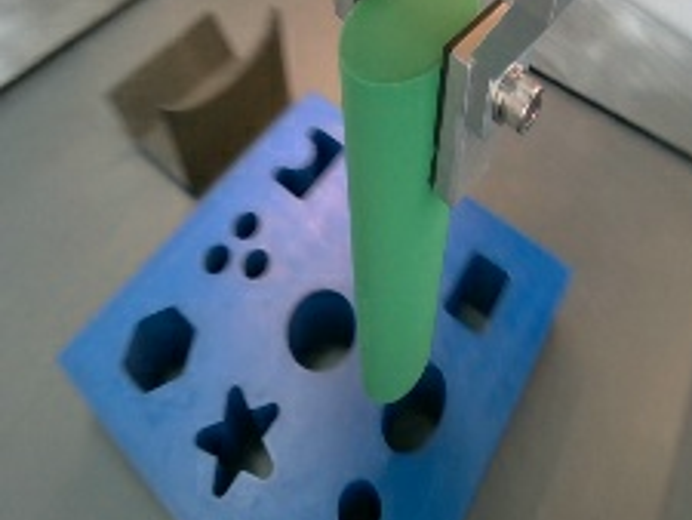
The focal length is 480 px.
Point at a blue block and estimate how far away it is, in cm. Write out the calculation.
Pixel: (226, 370)
Endpoints: (179, 231), (471, 500)
Apparent size = √((471 - 179)² + (500 - 231)²) = 397 px
Physical size ≈ 22.4 cm
Distance = focal length × physical size / apparent size = 480 × 22.4 / 397 = 27.1 cm
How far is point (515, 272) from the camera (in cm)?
31.2
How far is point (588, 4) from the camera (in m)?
0.450
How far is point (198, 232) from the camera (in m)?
0.326
